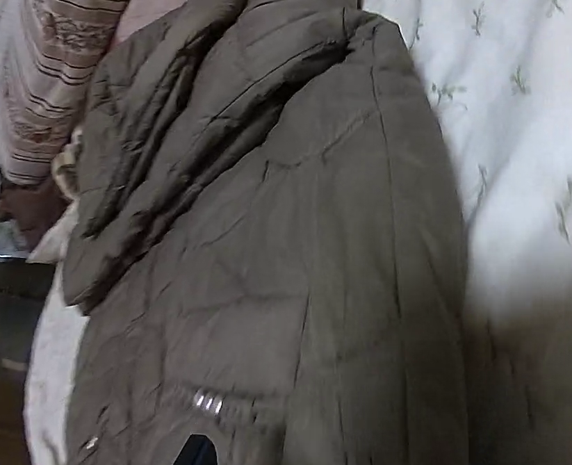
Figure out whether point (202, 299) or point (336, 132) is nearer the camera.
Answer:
Point (336, 132).
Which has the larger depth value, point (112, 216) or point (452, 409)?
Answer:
Point (112, 216).
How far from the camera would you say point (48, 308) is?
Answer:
0.938 m.
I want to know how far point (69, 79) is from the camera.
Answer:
0.739 m.
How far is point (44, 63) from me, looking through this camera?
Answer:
0.700 m.
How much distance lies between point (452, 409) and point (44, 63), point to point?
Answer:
0.886 m.
